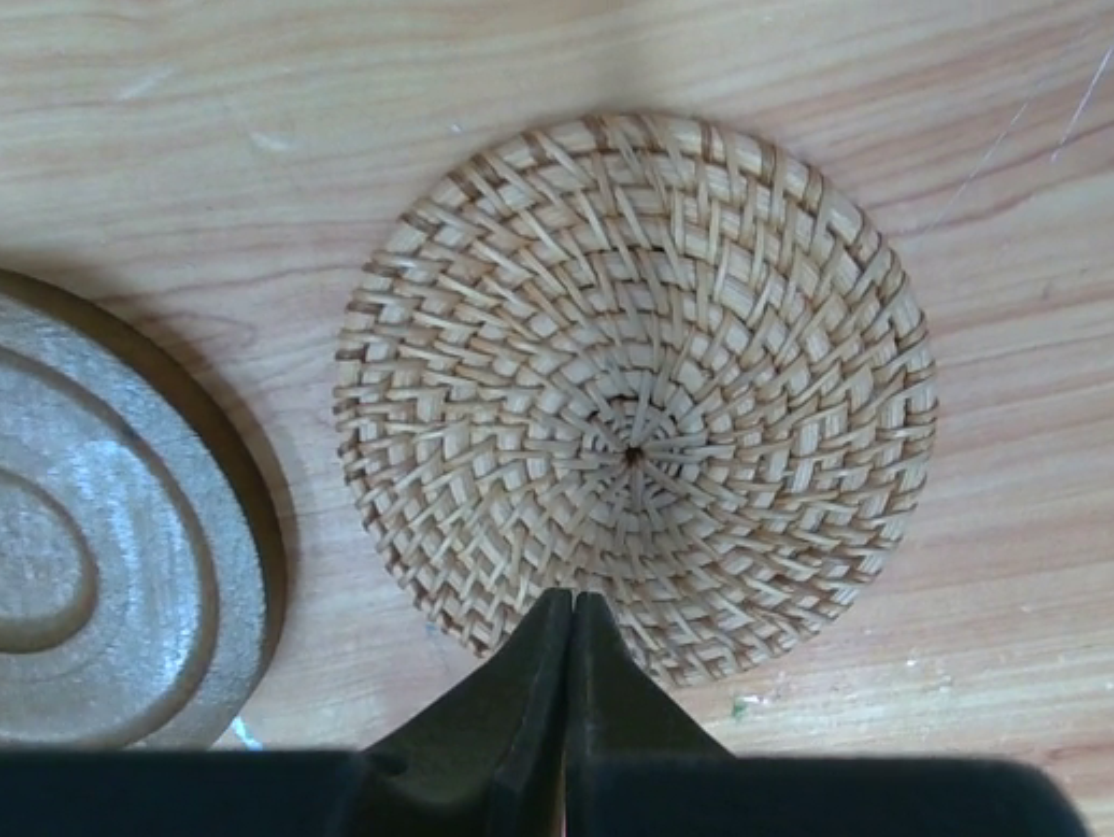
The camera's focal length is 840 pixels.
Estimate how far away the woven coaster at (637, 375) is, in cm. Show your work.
Real size ≈ 10.5 cm
Edge pixels: (338, 350), (929, 438)
Size in the image = √((929 − 338)² + (438 − 350)²) = 598 px
Distance = focal length × real size ÷ size in the image = 840 × 10.5 ÷ 598 = 14.7 cm
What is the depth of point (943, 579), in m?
0.165
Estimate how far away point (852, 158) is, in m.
0.135
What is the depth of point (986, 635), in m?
0.170
